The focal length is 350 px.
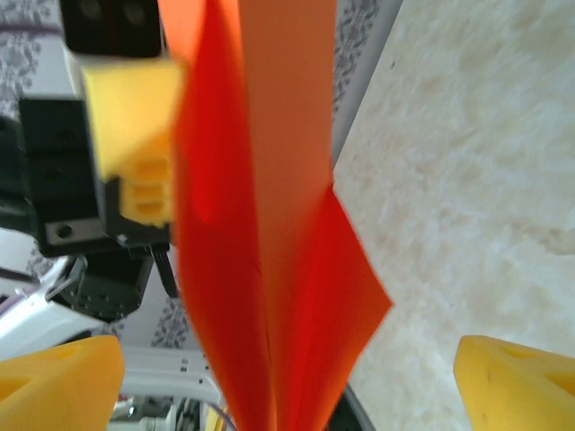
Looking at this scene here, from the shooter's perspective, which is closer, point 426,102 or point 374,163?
point 426,102

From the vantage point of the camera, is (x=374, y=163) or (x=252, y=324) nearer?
(x=252, y=324)

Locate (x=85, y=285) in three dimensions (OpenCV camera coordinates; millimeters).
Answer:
(-143, 47, 247)

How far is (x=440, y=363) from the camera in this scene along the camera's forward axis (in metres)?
0.355

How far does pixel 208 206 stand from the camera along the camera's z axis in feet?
0.270

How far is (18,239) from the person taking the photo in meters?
0.658

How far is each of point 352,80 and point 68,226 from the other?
0.690 metres

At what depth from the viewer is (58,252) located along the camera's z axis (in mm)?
143

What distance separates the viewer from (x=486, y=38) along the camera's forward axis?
0.448 m

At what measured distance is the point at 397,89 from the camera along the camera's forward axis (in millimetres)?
611

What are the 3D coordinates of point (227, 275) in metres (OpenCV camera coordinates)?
(-0.014, 0.013, 0.083)

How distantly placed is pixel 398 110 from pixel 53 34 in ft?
1.968

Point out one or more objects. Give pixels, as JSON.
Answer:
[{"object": "paper plane", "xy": [269, 224]}]

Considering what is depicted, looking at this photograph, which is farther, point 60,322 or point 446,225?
point 446,225

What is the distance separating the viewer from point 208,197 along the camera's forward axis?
82 millimetres

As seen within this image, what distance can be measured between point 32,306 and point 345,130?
0.617 meters

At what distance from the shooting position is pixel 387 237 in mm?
504

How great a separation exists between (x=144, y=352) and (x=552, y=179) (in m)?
0.488
